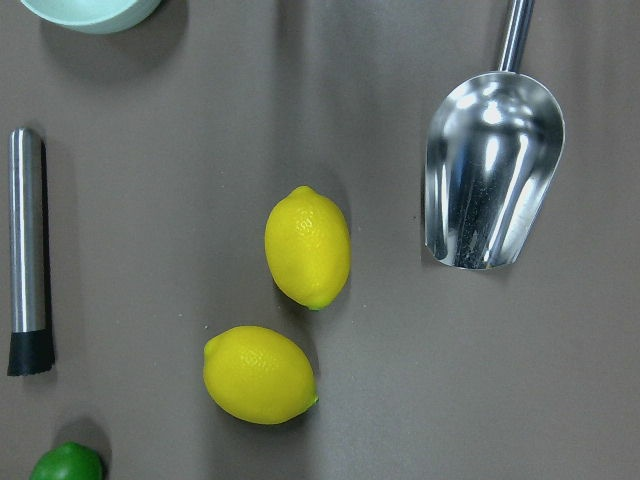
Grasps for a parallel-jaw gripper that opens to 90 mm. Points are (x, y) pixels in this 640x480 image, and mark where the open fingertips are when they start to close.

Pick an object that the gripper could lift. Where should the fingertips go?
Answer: [[255, 247], [364, 247]]

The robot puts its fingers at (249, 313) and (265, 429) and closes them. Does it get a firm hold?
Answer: Yes

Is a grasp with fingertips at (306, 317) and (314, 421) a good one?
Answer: No

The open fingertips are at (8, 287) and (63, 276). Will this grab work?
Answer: Yes

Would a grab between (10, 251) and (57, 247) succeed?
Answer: Yes

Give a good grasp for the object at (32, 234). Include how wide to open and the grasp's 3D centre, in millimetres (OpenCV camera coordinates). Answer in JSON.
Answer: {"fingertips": [[7, 266], [61, 252]], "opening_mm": 51, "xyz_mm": [-248, 18, 399]}

